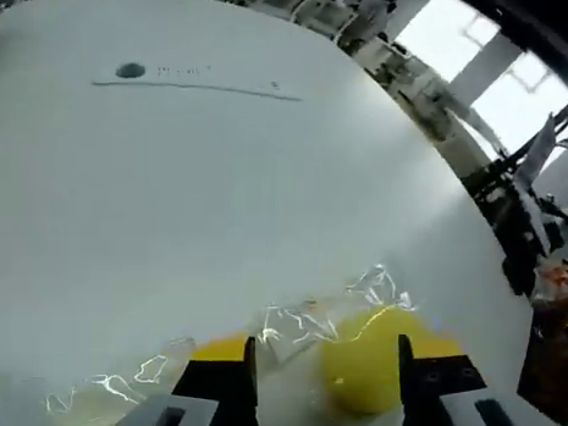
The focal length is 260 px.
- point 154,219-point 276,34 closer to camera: point 154,219
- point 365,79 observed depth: 26.1 inches
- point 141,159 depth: 7.3 inches
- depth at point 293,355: 6.0 inches
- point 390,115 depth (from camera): 21.8 inches
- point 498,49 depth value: 105.4 inches
